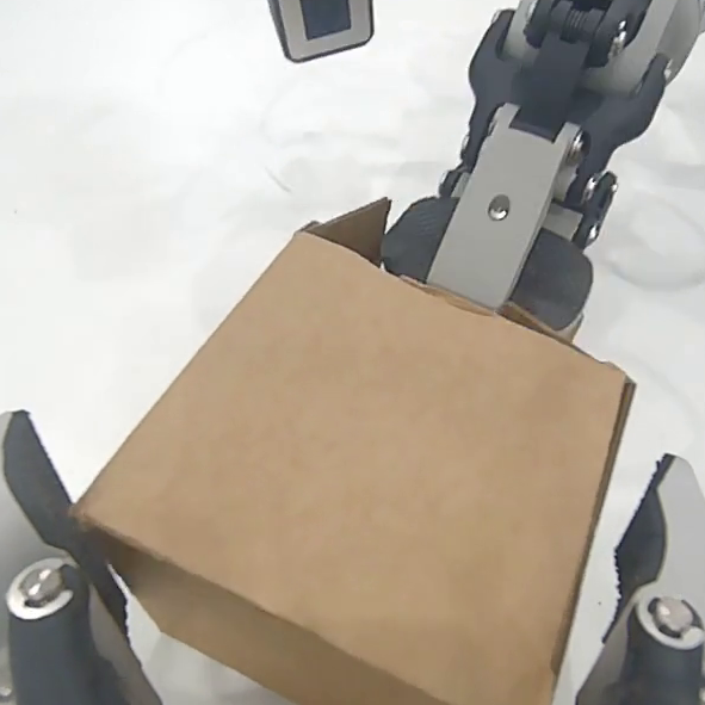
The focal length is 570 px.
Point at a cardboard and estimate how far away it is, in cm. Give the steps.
Pixel: (358, 501)
Edges: (193, 358), (568, 628)
Size in the image = sqrt((568 - 193)^2 + (628 - 358)^2) = 462 px
Physical size ≈ 8.8 cm
Distance = focal length * physical size / size in the image = 570 * 8.8 / 462 = 10.9 cm
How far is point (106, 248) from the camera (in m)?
0.230
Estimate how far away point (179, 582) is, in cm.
10.3
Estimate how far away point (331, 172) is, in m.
0.274
